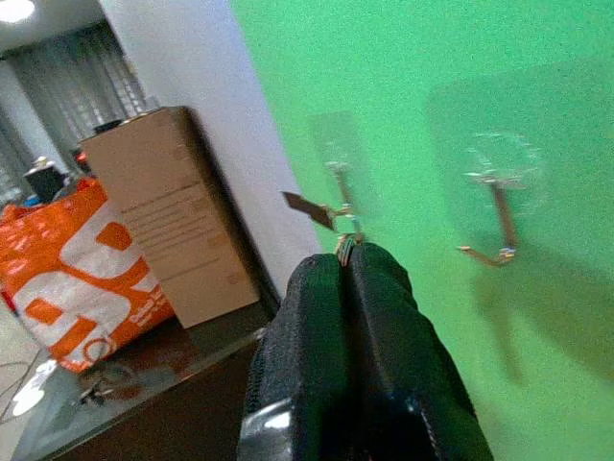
The bare hook near <506, 255> is how far from the camera?
About 4.8 in

Is it the point at <52, 377> or the point at <387, 47> that's closer to the camera?
The point at <387, 47>

Farther one, the point at <484, 444> or the point at <562, 101>?
The point at <562, 101>

How far back from the lens is the point at <360, 164>?
About 7.4 in

